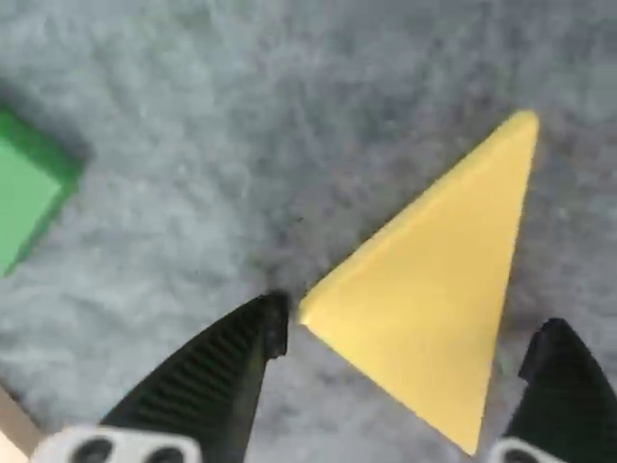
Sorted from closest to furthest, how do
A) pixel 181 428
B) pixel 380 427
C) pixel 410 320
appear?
pixel 181 428
pixel 410 320
pixel 380 427

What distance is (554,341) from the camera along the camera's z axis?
0.103m

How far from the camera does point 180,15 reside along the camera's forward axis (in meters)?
0.091

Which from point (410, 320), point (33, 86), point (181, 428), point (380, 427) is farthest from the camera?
point (380, 427)

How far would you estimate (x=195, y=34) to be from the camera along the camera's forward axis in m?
0.093

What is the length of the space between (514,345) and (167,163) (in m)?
0.109

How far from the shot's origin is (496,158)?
10.0 cm

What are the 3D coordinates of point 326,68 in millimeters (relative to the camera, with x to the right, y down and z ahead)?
(5, -34, 95)

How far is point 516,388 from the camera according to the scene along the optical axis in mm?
135

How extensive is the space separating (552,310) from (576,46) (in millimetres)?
68

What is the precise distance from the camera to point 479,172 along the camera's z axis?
3.98 inches

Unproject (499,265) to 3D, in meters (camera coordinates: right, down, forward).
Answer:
(0.050, 0.010, 0.113)

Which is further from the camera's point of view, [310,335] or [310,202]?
[310,335]

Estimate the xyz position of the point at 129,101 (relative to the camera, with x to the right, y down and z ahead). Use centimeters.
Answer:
(-4.0, -2.9, 10.0)

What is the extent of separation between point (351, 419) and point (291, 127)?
9.8 cm

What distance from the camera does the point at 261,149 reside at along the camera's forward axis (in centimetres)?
10.4

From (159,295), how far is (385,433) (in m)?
0.087

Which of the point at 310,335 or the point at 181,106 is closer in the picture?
the point at 181,106

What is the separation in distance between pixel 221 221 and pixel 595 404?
90 millimetres

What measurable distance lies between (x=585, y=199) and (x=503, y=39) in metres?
0.044

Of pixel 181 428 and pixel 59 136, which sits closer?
pixel 181 428

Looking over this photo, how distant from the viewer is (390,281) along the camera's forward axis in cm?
11.6

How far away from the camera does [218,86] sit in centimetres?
9.8
